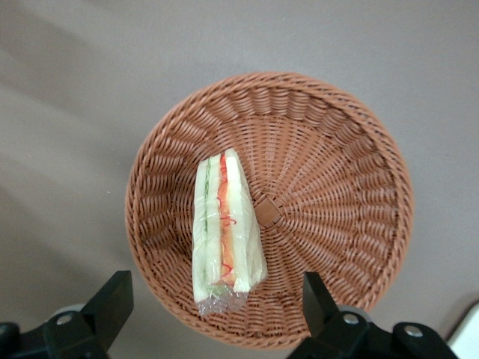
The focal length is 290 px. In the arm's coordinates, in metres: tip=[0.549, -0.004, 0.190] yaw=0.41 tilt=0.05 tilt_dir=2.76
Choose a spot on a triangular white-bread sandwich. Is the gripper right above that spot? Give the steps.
Triangular white-bread sandwich: pixel (225, 226)
Spot straight below the gripper: (230, 229)
Gap right in the image ≈ -0.005 m
Gap up in the image ≈ 0.001 m
Image right, in the arm's axes = (cos(yaw), sin(yaw)) = (cos(0.41), sin(0.41)) = (0.917, 0.399)
Image up, in the arm's axes = (-sin(yaw), cos(yaw)) = (-0.399, 0.917)
Move = gap right × image right + gap up × image up = -0.005 × (0.917, 0.399) + 0.001 × (-0.399, 0.917) = (-0.005, -0.001) m
Target = tip + move = (0.549, -0.004) + (-0.005, -0.001) = (0.544, -0.005) m
Length of the move = √((-0.005)² + (-0.001)²) = 0.005 m
Lined up (within 0.02 m)? 0.005 < 0.02, so yes
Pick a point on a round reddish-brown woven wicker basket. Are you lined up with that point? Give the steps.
Round reddish-brown woven wicker basket: pixel (329, 172)
Spot straight below the gripper: (230, 229)
Gap right in the image ≈ 0.106 m
Gap up in the image ≈ 0.042 m
Image right, in the arm's axes = (cos(yaw), sin(yaw)) = (cos(0.41), sin(0.41)) = (0.917, 0.399)
Image up, in the arm's axes = (-sin(yaw), cos(yaw)) = (-0.399, 0.917)
Move = gap right × image right + gap up × image up = 0.106 × (0.917, 0.399) + 0.042 × (-0.399, 0.917) = (0.080, 0.081) m
Target = tip + move = (0.549, -0.004) + (0.080, 0.081) = (0.629, 0.077) m
Length of the move = √(0.080² + 0.081²) = 0.114 m
Lined up (within 0.02 m)? 0.114 ≥ 0.02, so no
